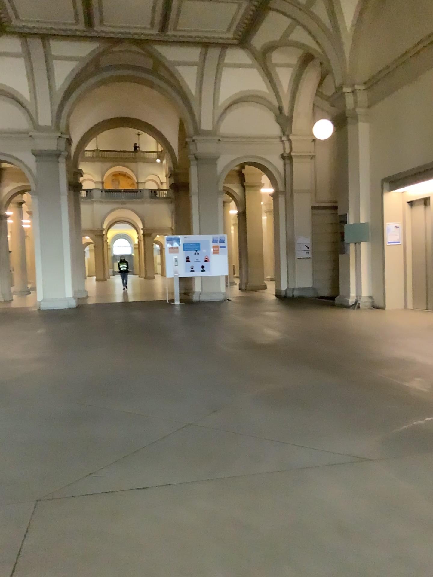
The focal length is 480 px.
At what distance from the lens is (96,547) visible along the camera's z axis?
1.75 meters

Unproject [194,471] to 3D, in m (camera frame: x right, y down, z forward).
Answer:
(-0.11, 0.93, 2.37)

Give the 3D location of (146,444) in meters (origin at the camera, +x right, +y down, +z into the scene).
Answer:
(-0.40, 0.93, 2.75)

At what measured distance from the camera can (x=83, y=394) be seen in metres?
3.85

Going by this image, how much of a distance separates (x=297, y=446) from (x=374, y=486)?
57 centimetres

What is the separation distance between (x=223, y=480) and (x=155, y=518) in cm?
43

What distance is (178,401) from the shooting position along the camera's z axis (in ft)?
11.8

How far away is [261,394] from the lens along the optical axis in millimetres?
3723

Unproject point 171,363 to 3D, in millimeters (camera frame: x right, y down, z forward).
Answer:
(-448, 820, 4871)

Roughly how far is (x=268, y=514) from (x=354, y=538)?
346 millimetres

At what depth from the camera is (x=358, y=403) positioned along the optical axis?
3.40m

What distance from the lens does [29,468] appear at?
2.46 metres

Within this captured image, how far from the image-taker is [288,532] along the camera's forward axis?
1812 mm

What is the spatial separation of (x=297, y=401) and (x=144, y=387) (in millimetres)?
1289

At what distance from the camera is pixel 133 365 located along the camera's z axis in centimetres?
482

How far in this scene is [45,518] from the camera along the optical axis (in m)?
1.97
